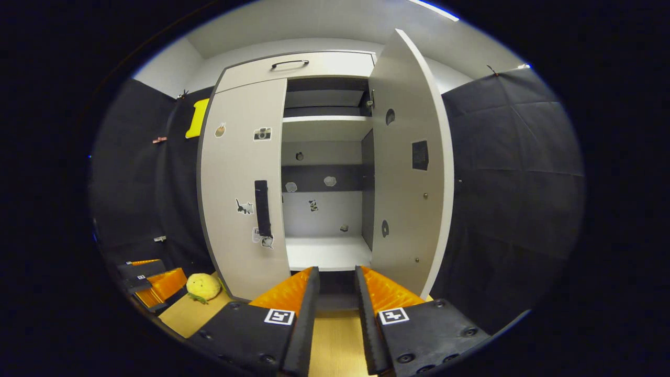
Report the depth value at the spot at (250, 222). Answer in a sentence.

Judging by eye, the spot at (250, 222) is 38.1 centimeters from the camera.

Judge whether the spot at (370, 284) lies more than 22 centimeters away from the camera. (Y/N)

N

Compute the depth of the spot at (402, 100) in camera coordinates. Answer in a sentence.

The distance between the lens and the spot at (402, 100) is 21.2 centimeters.

